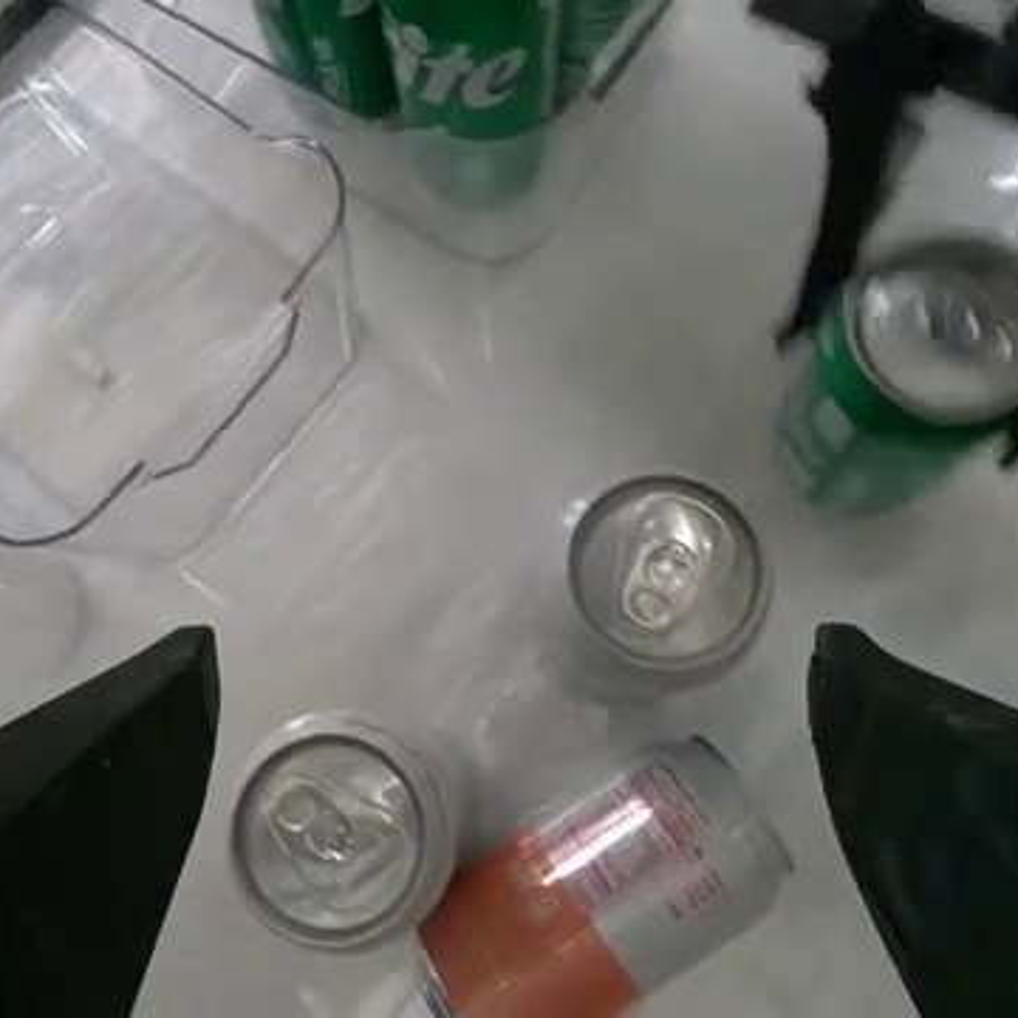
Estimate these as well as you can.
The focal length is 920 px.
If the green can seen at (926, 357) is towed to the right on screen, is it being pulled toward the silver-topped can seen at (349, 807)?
No.
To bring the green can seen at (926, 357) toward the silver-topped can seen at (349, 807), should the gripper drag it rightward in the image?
No.
